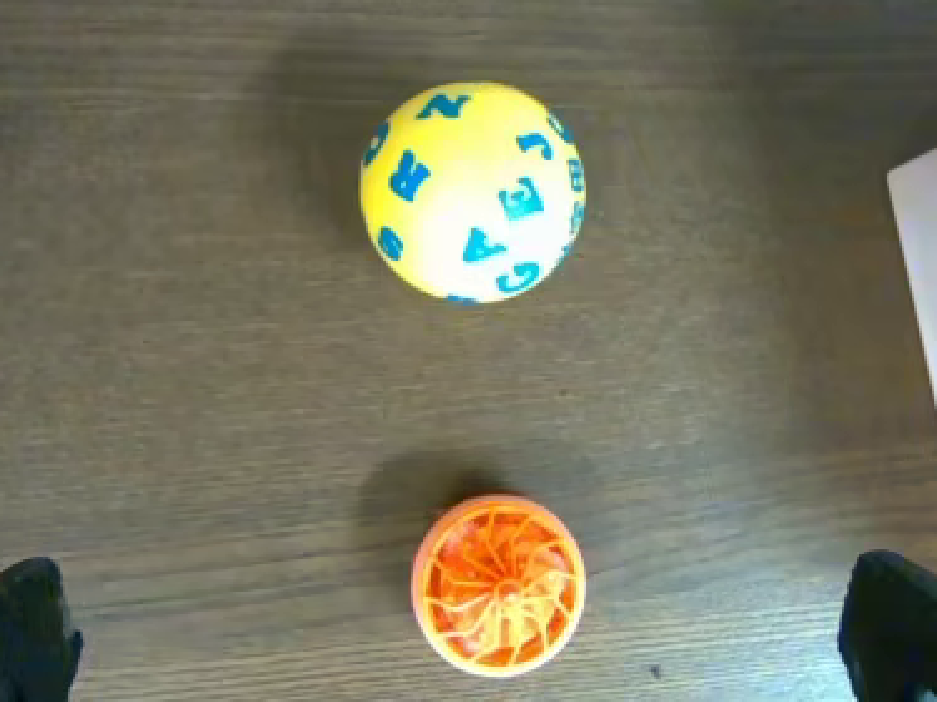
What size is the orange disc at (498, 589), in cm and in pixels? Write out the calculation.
True size: about 5.1 cm
Edges: (498, 495), (498, 675)
Apparent size = 675 - 495 = 180 px
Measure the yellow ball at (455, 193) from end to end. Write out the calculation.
True size: about 6.3 cm
Edges: (362, 193), (584, 193)
Apparent size = 584 - 362 = 222 px
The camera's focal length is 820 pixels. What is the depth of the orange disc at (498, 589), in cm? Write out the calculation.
Depth = focal length * true size / apparent size = 820 * 5.1 / 180 = 23.2 cm
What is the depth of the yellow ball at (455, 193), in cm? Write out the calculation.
Depth = focal length * true size / apparent size = 820 * 6.3 / 222 = 23.3 cm
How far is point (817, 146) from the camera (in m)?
0.30
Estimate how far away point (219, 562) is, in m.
0.25
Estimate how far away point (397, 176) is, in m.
0.22
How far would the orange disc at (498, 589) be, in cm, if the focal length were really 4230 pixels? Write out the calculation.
Depth = focal length * true size / apparent size = 4230 * 5.1 / 180 = 119.8 cm
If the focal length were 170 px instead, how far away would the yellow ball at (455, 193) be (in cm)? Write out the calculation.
Depth = focal length * true size / apparent size = 170 * 6.3 / 222 = 4.8 cm
